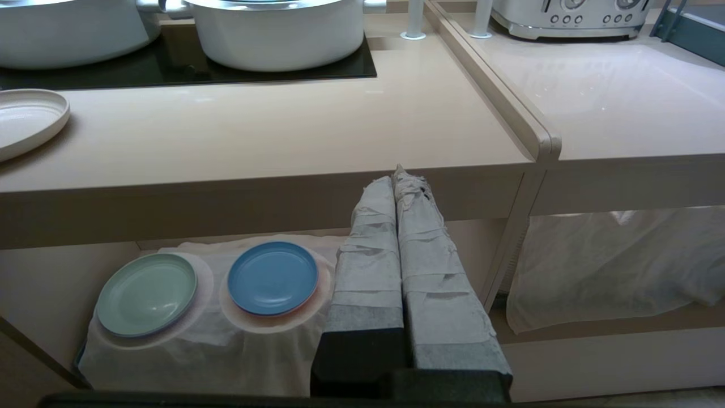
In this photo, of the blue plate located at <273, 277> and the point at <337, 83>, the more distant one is the blue plate located at <273, 277>.
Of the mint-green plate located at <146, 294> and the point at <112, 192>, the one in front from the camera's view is the point at <112, 192>.
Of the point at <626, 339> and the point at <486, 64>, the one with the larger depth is the point at <626, 339>.
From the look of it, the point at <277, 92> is 58.2cm from the camera.
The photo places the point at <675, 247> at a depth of 74.4cm.
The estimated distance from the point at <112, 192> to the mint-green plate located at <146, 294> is 45.4cm.
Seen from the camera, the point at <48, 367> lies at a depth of 66.3cm.
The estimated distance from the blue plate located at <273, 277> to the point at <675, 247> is 85.5cm.
